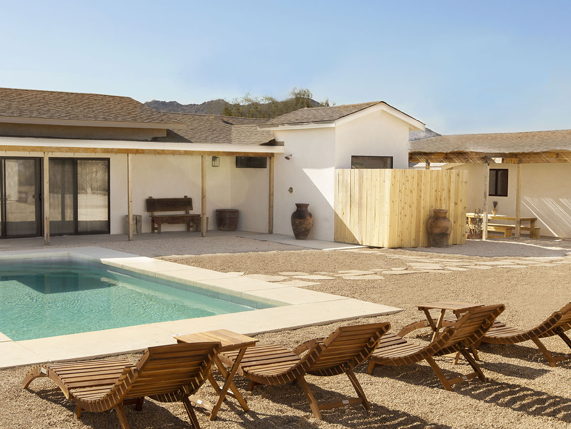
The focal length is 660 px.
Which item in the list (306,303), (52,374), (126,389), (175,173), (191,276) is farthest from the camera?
(175,173)

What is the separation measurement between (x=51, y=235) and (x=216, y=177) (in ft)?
17.8

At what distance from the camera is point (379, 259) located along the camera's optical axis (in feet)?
45.0

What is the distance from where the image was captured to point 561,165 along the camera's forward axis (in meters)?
19.7

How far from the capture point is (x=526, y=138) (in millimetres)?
20780

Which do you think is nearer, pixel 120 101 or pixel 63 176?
pixel 63 176

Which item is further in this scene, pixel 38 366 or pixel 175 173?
pixel 175 173

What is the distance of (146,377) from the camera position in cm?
406

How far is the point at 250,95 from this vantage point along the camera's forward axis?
7078 centimetres

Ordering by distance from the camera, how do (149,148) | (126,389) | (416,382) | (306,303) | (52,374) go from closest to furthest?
(126,389), (52,374), (416,382), (306,303), (149,148)

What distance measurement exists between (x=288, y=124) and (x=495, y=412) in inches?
539

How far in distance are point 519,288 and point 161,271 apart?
5.95m

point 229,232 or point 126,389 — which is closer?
point 126,389

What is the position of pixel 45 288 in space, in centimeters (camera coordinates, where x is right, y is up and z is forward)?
(-407, -125, 1103)

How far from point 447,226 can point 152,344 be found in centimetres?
1078

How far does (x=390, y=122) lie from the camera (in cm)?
1811

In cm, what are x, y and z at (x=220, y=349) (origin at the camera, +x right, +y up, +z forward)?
(-44, -90, 440)

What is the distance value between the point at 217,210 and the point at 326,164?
4.35 metres

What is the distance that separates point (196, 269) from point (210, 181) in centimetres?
849

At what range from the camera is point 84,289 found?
35.9 feet

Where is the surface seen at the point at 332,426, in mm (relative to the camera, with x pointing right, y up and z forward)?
(334, -1502, 4673)

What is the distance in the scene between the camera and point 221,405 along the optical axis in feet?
15.9

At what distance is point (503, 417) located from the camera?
16.1 feet
